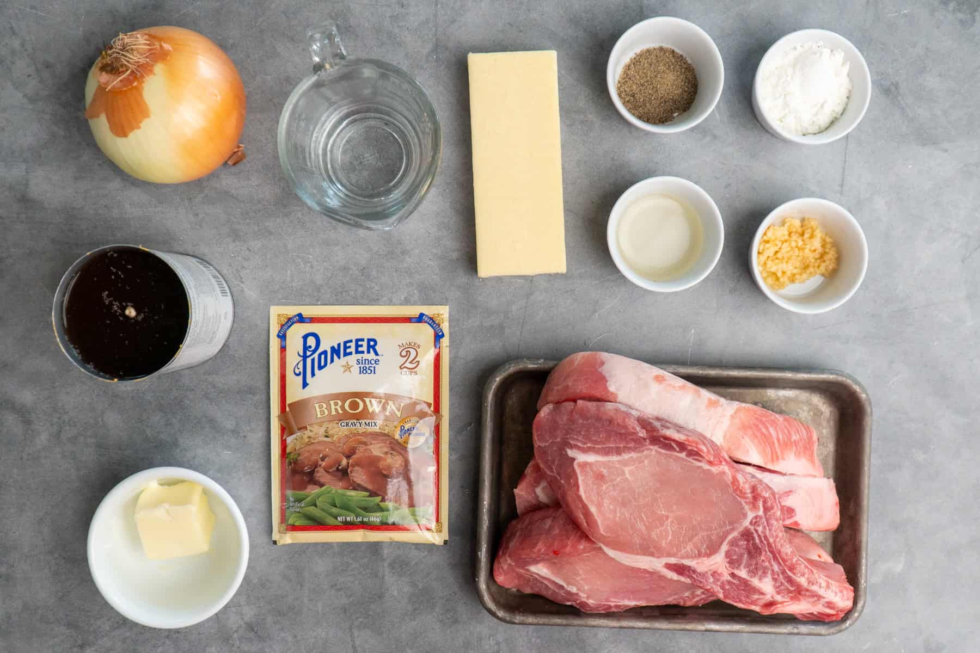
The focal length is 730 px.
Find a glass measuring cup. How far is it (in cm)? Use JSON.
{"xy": [357, 137], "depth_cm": 44.7}
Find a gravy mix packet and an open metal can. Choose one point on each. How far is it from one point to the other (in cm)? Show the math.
Gravy mix packet: at (359, 424), depth ≈ 45.6 cm
Open metal can: at (141, 312), depth ≈ 39.0 cm
Difference across the image ≈ 12.6 cm
Depth difference = 45.6 - 39.0 = 6.6 cm
Straight-line distance = √(difference across the image² + depth difference²) = √(12.6² + 6.6²) = 14.2 cm
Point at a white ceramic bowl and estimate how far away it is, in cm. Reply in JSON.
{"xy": [172, 577], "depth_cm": 43.2}
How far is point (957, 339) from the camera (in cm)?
46.4
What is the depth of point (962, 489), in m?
0.464
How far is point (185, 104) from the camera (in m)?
0.392
